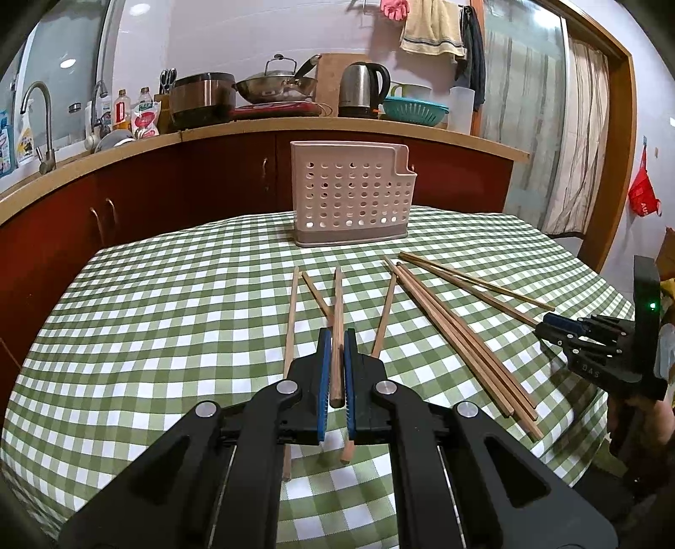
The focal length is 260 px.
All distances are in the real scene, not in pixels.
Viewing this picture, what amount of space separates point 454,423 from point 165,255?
422mm

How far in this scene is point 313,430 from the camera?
0.212 ft

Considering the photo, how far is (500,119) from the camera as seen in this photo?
3.839 feet

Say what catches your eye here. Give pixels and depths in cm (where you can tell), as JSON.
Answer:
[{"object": "red-fronted counter", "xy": [190, 178], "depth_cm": 76.1}, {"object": "sink tap", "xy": [49, 134]}, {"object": "wok", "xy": [279, 85], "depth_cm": 72.6}, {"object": "pinkish perforated utensil holder", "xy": [350, 194], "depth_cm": 34.8}, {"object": "kettle", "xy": [363, 89], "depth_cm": 73.8}]

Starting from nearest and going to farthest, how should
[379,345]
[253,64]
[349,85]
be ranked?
[379,345]
[349,85]
[253,64]

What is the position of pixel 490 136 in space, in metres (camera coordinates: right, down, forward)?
(0.938, -0.842, 1.239)

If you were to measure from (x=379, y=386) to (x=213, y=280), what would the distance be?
0.272 metres

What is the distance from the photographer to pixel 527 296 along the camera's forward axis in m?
0.289

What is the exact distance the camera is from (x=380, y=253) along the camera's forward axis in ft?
1.208

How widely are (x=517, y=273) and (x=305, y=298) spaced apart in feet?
1.056

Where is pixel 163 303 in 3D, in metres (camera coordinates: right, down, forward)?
(-0.201, 0.035, 0.249)

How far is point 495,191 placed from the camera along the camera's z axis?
68.7 cm

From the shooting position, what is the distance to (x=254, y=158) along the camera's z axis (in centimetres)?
71.7

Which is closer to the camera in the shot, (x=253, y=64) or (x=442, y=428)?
(x=442, y=428)

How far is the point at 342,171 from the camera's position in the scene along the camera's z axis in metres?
0.324

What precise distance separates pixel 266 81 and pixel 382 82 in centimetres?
40.6

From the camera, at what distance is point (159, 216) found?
0.663 m

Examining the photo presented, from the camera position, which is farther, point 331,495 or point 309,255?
point 309,255
